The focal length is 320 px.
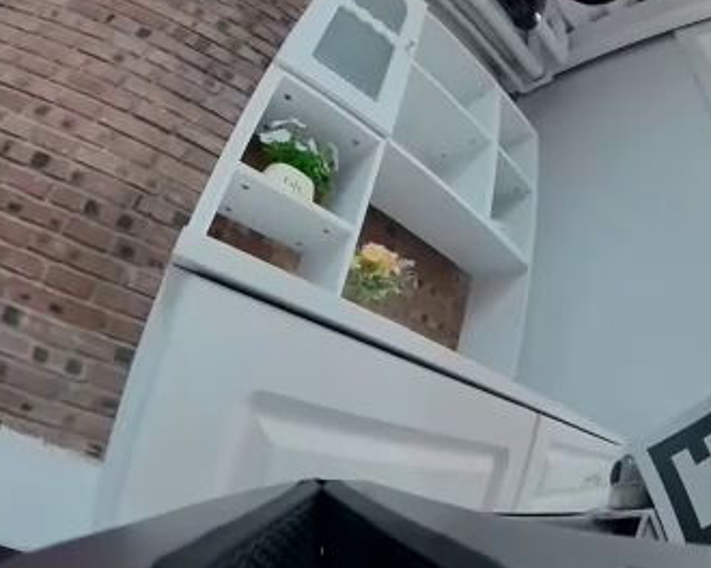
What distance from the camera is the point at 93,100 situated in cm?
62.6

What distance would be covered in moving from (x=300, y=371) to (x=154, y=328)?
8.2 cm

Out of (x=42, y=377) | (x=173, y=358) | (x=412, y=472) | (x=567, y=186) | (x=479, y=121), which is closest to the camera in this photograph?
(x=173, y=358)

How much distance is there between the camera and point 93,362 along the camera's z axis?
0.58 meters

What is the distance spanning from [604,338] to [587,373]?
0.15 metres

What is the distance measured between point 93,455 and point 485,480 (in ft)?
2.66

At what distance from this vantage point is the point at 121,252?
65.1 centimetres

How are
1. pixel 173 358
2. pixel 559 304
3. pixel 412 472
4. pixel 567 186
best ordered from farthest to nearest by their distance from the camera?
pixel 567 186 > pixel 559 304 > pixel 412 472 > pixel 173 358

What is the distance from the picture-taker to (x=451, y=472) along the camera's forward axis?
24.9cm

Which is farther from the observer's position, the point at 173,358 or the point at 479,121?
the point at 479,121

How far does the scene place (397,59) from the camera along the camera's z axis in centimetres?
78.9

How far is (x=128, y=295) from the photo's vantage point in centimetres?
65.0

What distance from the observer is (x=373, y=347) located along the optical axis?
209 mm

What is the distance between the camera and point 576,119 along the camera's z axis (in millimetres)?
1575

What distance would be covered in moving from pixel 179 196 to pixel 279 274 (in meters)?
0.73

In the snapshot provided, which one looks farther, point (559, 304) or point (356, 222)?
point (559, 304)

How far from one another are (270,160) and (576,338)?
4.228 ft

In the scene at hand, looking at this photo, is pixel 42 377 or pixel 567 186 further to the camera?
pixel 567 186

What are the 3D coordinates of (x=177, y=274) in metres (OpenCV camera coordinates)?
(-0.087, -0.006, 0.146)

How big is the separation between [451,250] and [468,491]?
0.98 metres

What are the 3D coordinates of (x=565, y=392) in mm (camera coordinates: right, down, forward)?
(838, 406, 1133)

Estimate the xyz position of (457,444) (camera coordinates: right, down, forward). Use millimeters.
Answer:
(90, 135, 253)

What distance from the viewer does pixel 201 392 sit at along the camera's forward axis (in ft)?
0.48
